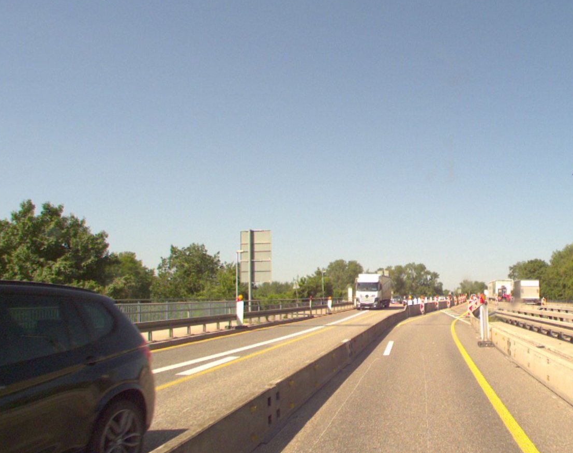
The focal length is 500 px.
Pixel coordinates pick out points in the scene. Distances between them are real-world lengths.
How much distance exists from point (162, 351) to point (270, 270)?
3380 cm

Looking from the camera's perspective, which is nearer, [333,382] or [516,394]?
[516,394]

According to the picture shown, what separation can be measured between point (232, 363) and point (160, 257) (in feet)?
136

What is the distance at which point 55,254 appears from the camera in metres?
28.9

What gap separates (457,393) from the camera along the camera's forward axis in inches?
274

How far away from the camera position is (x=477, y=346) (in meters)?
13.3

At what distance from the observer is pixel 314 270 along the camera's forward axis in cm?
6968

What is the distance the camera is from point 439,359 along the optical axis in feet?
35.6

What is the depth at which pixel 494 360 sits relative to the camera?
1026 centimetres

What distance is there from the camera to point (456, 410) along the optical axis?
236 inches

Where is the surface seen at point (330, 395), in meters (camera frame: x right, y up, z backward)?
(0.67, -2.52, -7.44)

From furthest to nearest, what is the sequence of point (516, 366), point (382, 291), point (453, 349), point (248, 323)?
point (382, 291)
point (248, 323)
point (453, 349)
point (516, 366)

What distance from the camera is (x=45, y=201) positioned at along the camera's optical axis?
2939 cm

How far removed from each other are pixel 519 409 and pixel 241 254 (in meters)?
34.8

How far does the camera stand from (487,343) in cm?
1350

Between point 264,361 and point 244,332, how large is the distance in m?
10.4

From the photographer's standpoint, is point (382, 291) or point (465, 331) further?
point (382, 291)

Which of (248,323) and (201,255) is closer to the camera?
(248,323)

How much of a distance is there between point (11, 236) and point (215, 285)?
17436 mm

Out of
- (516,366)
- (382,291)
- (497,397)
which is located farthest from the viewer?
(382,291)

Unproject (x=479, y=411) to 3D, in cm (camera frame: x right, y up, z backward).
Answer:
(241, -229, -579)

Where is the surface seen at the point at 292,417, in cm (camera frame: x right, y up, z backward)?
(9, -235, -625)

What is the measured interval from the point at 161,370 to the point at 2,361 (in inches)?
75.2
